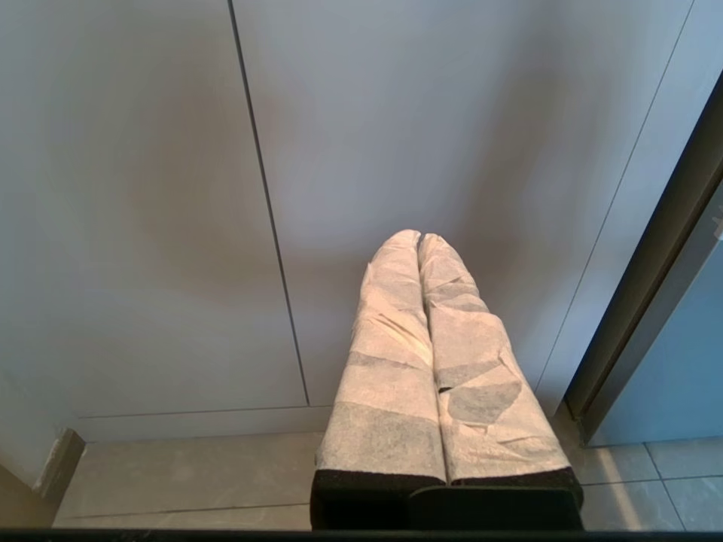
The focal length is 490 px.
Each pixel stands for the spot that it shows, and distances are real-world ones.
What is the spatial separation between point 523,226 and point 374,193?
215 millimetres

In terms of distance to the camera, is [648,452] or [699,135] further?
[648,452]

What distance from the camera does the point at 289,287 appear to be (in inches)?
28.55

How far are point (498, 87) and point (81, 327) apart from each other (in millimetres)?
666

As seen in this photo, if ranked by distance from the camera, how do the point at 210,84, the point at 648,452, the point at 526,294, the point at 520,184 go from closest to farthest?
the point at 210,84 < the point at 520,184 < the point at 526,294 < the point at 648,452

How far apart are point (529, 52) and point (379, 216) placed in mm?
256

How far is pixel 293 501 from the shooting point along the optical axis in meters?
0.940

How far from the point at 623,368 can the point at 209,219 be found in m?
0.712

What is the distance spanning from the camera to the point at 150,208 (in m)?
0.607

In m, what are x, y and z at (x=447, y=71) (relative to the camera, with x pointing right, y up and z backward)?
(0.089, 0.208, -0.514)

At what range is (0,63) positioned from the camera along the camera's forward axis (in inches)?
18.81

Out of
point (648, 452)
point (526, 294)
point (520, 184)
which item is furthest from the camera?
point (648, 452)

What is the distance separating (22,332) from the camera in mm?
738

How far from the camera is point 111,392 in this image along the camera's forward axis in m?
0.871

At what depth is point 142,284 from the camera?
0.696m

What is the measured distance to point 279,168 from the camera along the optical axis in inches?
22.98

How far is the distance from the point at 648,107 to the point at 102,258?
697 millimetres

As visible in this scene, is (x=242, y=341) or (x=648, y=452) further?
(x=648, y=452)

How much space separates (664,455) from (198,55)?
1.100 metres

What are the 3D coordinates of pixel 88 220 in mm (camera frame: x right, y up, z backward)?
(-335, 63, -612)

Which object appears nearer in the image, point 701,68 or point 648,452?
point 701,68

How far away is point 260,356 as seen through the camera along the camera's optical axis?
83.8cm

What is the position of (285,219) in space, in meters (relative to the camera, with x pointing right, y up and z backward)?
(-0.098, 0.067, -0.638)
